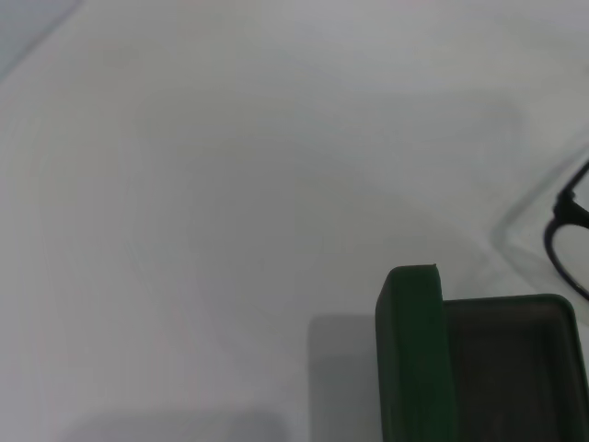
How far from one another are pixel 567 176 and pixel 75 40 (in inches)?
12.44

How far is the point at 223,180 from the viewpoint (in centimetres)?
31.9

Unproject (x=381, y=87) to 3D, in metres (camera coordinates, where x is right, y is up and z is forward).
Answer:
(0.055, 0.080, 0.330)

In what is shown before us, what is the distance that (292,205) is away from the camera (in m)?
0.306

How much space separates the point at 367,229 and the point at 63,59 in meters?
0.235

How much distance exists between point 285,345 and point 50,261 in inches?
5.50

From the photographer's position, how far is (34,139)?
1.163 feet

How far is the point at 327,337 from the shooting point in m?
0.275

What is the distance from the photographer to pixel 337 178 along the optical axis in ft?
1.017

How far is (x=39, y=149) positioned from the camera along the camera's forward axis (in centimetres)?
35.1

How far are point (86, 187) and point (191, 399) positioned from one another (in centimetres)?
14.0

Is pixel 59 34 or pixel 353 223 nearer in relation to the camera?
pixel 353 223

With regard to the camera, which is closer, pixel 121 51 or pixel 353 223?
pixel 353 223

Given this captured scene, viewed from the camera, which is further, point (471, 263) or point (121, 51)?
point (121, 51)

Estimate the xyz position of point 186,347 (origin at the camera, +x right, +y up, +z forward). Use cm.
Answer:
(-5.1, -6.2, 28.1)

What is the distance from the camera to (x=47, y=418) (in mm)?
274

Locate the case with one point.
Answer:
(412, 360)

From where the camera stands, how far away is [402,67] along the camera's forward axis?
334mm
